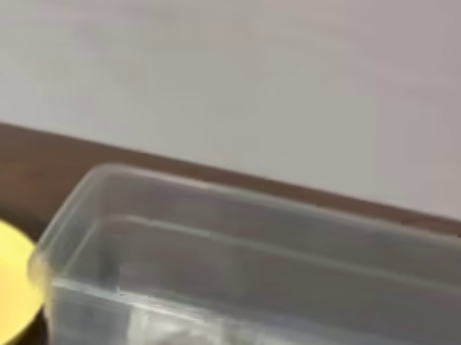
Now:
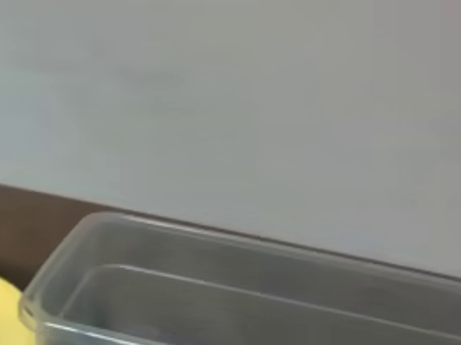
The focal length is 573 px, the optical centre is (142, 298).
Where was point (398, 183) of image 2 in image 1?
[406, 126]
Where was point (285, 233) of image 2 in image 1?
[291, 175]
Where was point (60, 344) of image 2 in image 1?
[68, 298]
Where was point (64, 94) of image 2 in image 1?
[68, 30]
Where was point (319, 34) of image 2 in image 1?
out of view
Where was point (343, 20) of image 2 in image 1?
out of view
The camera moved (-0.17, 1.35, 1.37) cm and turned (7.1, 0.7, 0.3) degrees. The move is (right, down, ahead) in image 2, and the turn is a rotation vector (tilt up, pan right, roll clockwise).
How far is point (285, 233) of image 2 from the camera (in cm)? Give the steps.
Same point in image 1: (291, 175)
Lens distortion: small
With the camera's turn undone = (291, 175) rotated by (-7.1, -0.7, -0.3) degrees = (280, 247)
Parallax in y = 247 − 233 = 14 px
Pixels from centre = 247 − 298 = -51 px
Depth = (focal length × move down − pixels from centre × move ahead) ÷ parallax = (573 × 1.35 − (-51) × 1.37) ÷ 14 = (773.55 − (-69.87)) ÷ 14 = 843.42 ÷ 14 = 60.2 cm
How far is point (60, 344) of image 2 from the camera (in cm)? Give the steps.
Same point in image 1: (68, 298)
Lens distortion: small
With the camera's turn undone = (68, 298) rotated by (-7.1, -0.7, -0.3) degrees = (60, 370)
Parallax in y = 370 − 344 = 26 px
Pixels from centre = 370 − 298 = 72 px
Depth = (focal length × move down − pixels from centre × move ahead) ÷ parallax = (573 × 1.35 − 72 × 1.37) ÷ 26 = (773.55 − 98.64) ÷ 26 = 674.91 ÷ 26 = 26.0 cm
